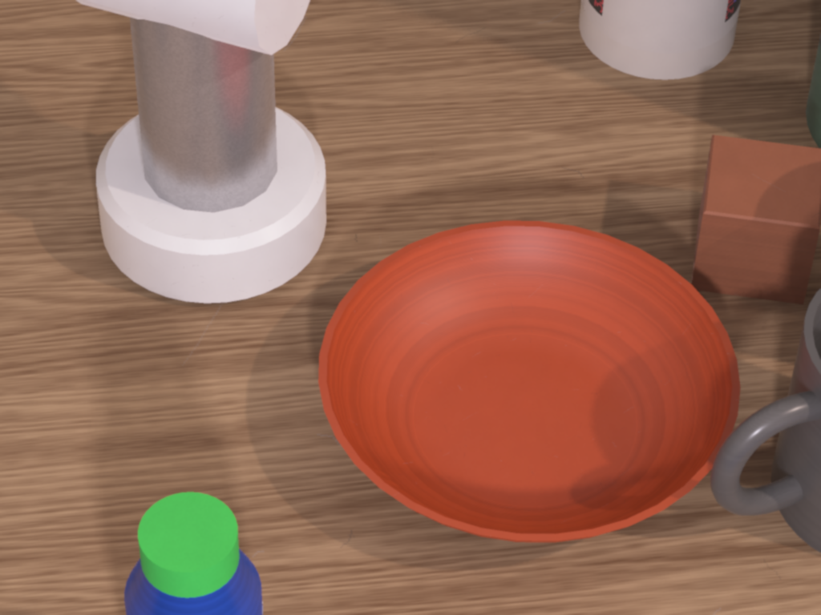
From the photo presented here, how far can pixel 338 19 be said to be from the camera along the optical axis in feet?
3.289

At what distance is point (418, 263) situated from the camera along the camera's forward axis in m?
0.869

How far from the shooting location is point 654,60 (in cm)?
97.2

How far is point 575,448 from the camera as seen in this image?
0.837 meters

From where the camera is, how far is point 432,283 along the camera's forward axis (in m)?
0.872

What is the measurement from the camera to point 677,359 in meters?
0.853

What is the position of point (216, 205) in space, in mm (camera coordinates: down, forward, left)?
(-39, 870, 74)

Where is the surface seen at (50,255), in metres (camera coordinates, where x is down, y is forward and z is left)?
(-0.021, 0.903, 0.142)

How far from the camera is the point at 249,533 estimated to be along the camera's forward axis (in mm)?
813

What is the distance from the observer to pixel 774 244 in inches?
34.28

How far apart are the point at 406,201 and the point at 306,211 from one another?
0.063 m

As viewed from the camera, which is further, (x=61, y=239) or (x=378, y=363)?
(x=61, y=239)

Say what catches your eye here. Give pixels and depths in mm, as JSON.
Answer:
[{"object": "mug", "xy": [791, 448], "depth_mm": 800}]

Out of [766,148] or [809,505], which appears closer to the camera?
[809,505]

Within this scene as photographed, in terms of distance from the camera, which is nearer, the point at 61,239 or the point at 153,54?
the point at 153,54

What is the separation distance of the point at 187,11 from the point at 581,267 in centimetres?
19.0

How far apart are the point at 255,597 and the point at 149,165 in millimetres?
226

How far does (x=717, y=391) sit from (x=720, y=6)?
0.670 ft
